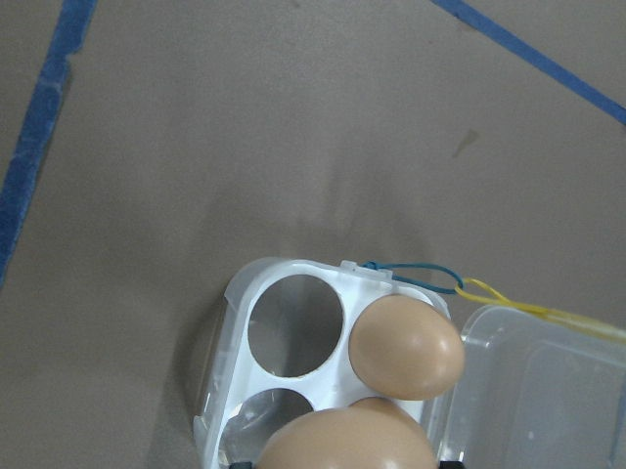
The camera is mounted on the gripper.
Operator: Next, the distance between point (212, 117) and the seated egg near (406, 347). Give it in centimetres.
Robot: 12.7cm.
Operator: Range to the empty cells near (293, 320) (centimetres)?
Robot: 21.7cm.
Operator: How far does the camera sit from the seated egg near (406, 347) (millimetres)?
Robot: 184mm.
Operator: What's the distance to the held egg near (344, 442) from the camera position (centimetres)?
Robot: 13.8cm.
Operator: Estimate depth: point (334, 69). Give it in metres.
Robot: 0.220m.
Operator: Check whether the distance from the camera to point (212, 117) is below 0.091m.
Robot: No.
